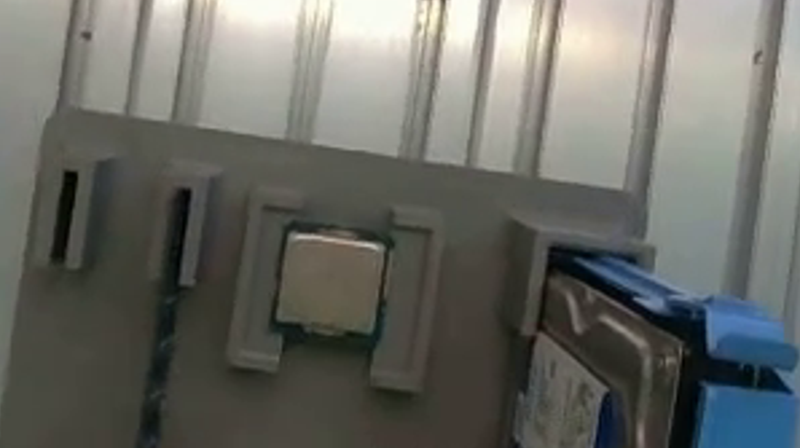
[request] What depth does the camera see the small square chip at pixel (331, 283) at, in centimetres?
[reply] Its depth is about 34.7 cm.
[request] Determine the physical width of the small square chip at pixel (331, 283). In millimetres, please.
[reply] 32 mm or so.
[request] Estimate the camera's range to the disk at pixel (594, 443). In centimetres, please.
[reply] 25.7 cm from the camera.
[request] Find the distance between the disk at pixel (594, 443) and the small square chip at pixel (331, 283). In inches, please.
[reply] 4.5 in or so.
